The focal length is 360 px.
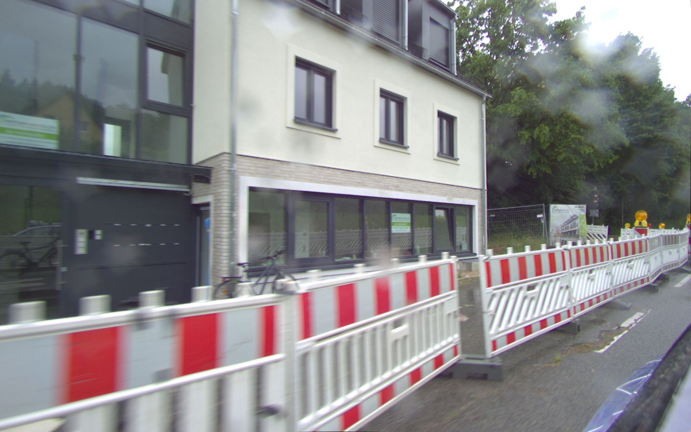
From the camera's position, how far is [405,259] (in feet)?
30.6

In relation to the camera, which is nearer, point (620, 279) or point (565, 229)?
point (620, 279)

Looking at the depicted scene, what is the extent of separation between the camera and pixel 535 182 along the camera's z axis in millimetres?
20583

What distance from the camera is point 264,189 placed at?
268 inches

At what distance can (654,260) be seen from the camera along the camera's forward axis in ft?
24.9

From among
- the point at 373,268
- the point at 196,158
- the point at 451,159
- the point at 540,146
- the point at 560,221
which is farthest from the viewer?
the point at 540,146

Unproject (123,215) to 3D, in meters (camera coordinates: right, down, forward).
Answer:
(-4.06, 0.06, 6.68)

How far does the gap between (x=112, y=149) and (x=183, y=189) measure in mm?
1396

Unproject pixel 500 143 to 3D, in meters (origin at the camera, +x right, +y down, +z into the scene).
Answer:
(9.28, -3.81, 20.71)

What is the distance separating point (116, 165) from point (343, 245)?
10.0 metres

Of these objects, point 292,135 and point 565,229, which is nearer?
point 292,135

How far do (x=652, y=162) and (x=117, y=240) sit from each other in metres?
30.8

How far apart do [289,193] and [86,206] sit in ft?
11.8

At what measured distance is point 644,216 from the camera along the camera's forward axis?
31856 millimetres

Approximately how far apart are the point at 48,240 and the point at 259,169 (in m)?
3.65

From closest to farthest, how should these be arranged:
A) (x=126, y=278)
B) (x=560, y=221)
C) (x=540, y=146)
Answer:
(x=126, y=278) < (x=560, y=221) < (x=540, y=146)

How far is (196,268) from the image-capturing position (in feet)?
24.8

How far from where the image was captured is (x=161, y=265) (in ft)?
23.3

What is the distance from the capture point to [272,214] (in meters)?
9.44

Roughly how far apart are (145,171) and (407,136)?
6.31 m

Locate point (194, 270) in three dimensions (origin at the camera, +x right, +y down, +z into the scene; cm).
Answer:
(-309, 119, 751)

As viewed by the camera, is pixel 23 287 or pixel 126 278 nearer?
pixel 126 278

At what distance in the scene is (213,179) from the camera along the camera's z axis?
6.67 metres
